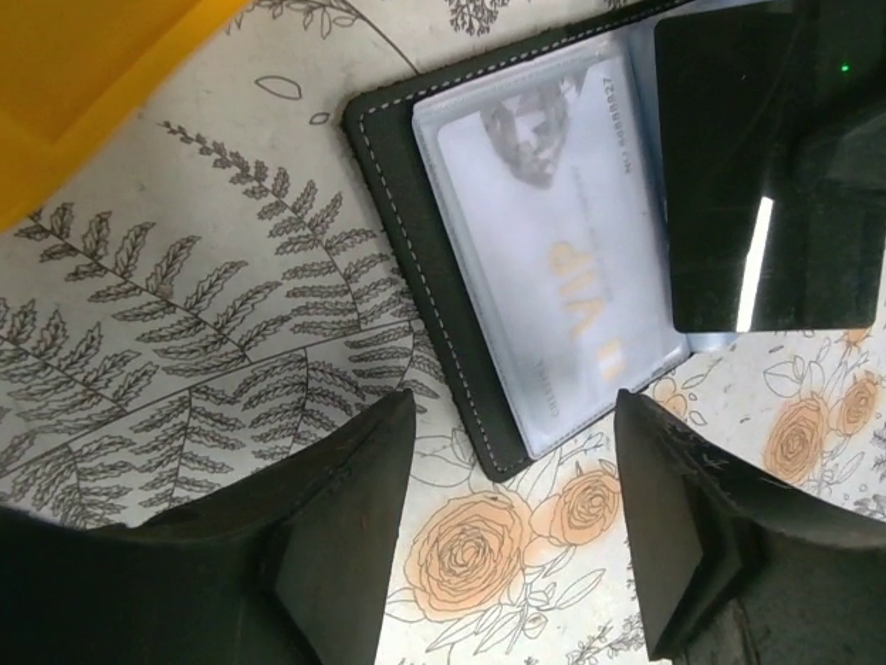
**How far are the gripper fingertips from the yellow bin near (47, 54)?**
108 millimetres in a straight line.

